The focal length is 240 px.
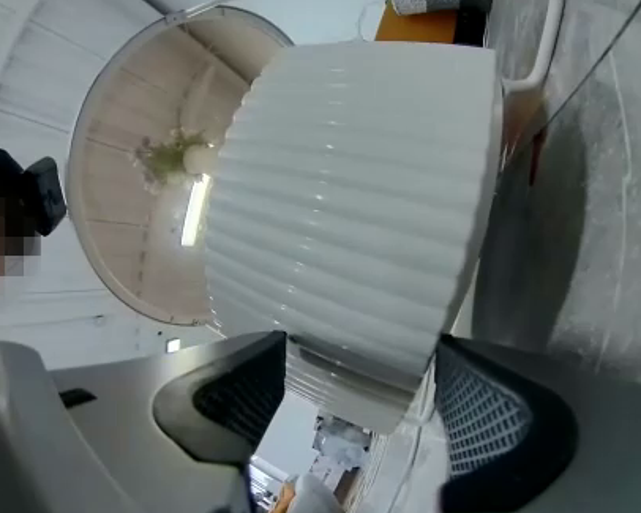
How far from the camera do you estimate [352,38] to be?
151.3cm

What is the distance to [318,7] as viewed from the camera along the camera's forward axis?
125.1cm

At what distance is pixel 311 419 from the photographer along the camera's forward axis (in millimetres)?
4120

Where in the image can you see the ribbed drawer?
(363, 217)

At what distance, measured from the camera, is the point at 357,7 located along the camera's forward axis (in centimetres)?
115.2
